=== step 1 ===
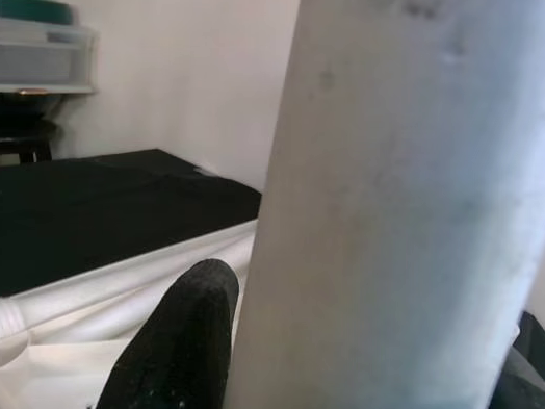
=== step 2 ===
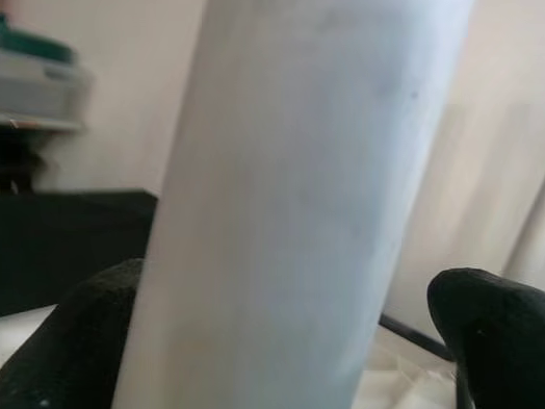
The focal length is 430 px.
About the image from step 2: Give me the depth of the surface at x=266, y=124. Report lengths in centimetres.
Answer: 5.3 cm.
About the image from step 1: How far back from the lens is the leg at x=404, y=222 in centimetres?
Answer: 5.4 cm.
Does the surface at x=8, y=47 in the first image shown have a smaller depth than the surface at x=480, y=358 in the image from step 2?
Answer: No.
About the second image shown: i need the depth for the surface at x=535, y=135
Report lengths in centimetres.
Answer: 59.7 cm.
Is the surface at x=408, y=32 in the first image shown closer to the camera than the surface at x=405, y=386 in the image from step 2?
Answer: Yes.
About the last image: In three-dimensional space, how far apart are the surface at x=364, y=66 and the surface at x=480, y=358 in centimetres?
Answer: 5.9 cm.
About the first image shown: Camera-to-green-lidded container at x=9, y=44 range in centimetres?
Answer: 86.9 cm.
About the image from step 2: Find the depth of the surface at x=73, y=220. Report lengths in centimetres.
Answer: 76.6 cm.
